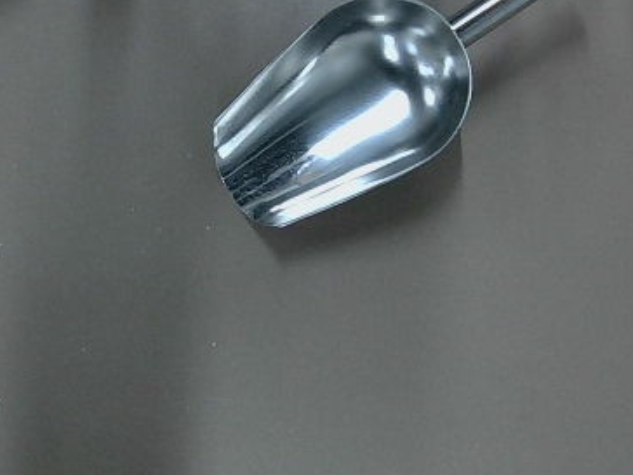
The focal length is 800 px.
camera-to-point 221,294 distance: 17.5 in.
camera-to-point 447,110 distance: 16.5 in.
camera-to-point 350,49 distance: 16.9 in.
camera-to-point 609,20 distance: 18.3 in.
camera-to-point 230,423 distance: 17.1 in.
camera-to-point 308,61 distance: 16.8 in.
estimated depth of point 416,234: 17.7 in.
